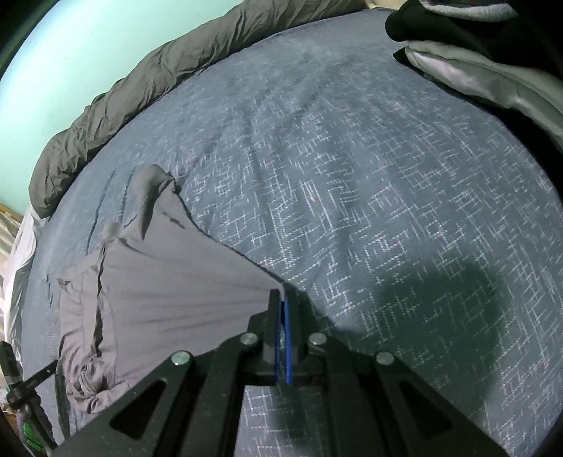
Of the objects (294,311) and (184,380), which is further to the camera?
(294,311)

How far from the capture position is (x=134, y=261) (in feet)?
0.684

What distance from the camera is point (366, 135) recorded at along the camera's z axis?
181 mm

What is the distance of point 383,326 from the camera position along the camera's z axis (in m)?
0.112

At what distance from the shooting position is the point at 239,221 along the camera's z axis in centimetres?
18.8

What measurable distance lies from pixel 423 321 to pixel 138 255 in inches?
10.58

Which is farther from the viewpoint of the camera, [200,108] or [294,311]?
[200,108]

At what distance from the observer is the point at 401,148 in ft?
0.528

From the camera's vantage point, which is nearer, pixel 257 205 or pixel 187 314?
pixel 187 314

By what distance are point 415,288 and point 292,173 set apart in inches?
5.43

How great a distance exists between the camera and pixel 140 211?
0.784 ft

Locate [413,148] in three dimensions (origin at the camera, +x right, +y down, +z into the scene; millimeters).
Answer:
(120, -84, 156)

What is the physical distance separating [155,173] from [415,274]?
0.316 meters

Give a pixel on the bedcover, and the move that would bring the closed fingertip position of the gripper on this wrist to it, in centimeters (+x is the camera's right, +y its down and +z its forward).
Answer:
(387,211), offset (7.6, -5.8, 1.3)

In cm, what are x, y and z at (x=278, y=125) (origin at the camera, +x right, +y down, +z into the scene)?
(-0.2, -13.7, 23.1)

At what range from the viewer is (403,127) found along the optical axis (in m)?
0.171

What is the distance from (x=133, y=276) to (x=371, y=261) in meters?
0.234

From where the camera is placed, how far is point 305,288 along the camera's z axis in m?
0.141
